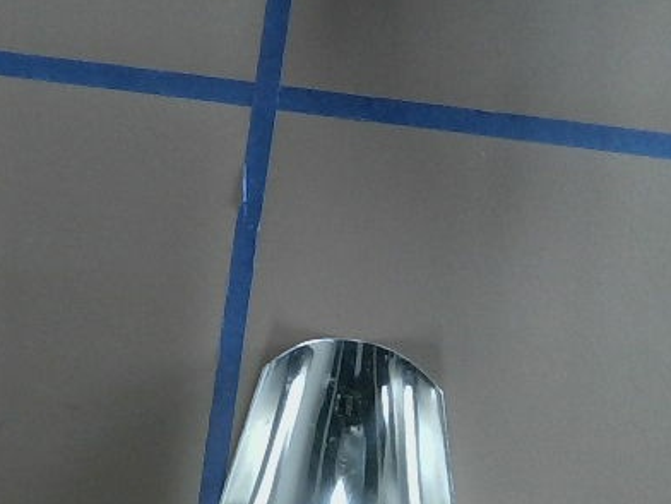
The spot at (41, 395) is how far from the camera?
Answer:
322 millimetres.
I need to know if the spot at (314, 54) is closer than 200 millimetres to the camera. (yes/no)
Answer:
No.
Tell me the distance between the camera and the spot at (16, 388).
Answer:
321 millimetres.
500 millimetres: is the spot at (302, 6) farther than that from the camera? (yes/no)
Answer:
No.
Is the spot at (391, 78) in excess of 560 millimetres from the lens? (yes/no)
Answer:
No.
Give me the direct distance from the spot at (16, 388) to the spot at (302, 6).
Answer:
198 millimetres.
